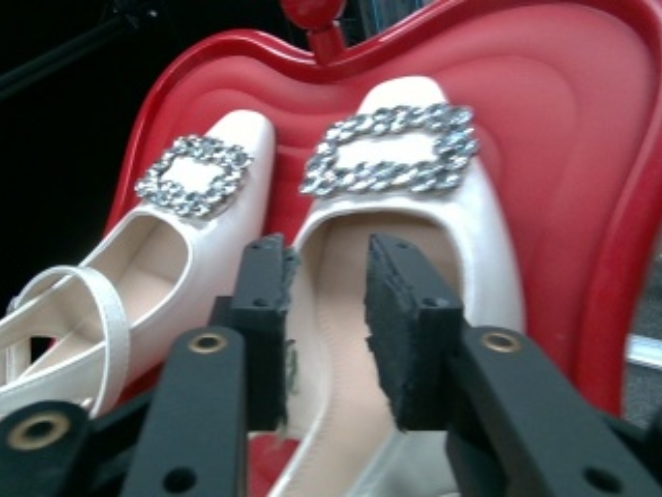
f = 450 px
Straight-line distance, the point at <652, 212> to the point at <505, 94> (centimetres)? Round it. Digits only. 7
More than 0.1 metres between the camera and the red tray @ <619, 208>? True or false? True.
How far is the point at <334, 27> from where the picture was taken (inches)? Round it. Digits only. 9
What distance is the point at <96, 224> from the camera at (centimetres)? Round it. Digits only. 109
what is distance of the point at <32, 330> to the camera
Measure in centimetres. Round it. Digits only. 19
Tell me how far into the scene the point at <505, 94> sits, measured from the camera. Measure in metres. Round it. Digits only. 0.18
